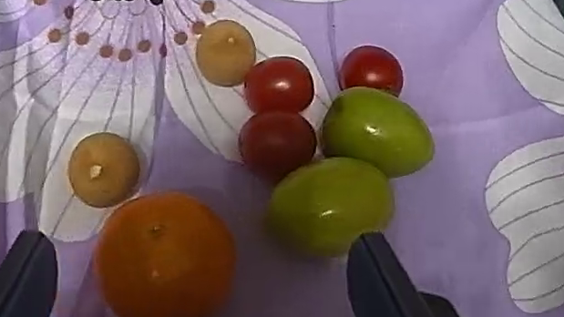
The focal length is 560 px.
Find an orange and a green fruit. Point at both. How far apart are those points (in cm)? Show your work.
Orange: pixel (163, 251), depth: about 15.9 cm
Green fruit: pixel (325, 202), depth: about 18.5 cm
Offset in the image plane: about 5.4 cm
Depth offset = 18.5 - 15.9 = 2.6 cm
Distance = sqrt(offset in the image plane^2 + depth offset^2) = sqrt(5.4^2 + 2.6^2) = 6.0 cm
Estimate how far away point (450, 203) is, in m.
0.218
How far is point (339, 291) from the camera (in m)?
0.195
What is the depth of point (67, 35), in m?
0.237
